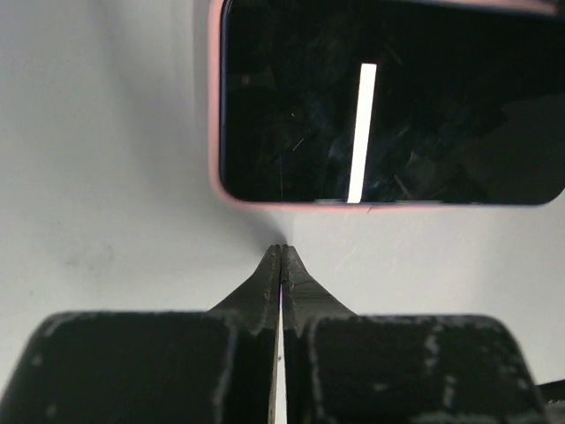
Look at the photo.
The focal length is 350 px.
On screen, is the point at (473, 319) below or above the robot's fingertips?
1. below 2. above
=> 1. below
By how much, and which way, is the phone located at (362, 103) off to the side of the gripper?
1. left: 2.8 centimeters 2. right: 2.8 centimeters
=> 2. right: 2.8 centimeters
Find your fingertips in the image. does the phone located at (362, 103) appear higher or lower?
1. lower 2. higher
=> 2. higher
